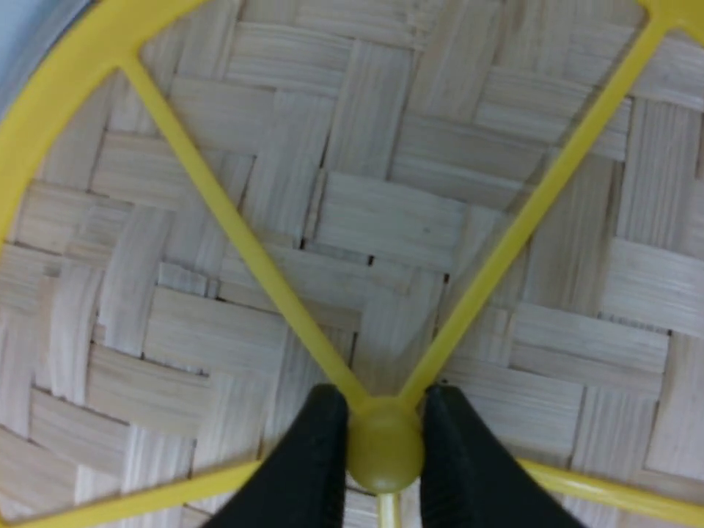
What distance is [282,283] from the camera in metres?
0.115

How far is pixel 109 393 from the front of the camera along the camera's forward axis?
0.122 metres

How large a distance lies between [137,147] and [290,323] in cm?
4.3

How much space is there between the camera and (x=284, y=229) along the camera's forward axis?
117mm

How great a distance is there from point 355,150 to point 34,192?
5.8 cm

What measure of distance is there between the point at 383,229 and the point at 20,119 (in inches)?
2.59

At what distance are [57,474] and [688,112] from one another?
0.425ft

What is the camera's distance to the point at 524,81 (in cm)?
11.3

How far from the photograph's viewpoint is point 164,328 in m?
0.118

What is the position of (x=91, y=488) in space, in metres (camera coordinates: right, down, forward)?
(-0.047, 0.041, 0.121)

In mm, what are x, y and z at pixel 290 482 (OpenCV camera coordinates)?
(-8, 27, 83)

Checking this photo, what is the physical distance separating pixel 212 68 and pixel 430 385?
2.63 inches

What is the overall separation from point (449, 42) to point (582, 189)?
3.4 centimetres

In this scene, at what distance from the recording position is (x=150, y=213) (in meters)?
0.120

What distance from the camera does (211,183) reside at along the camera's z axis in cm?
11.7

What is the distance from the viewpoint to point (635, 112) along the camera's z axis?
0.115m

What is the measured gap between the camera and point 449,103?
4.40 inches

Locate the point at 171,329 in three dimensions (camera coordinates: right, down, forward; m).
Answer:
(-0.032, 0.012, 0.118)
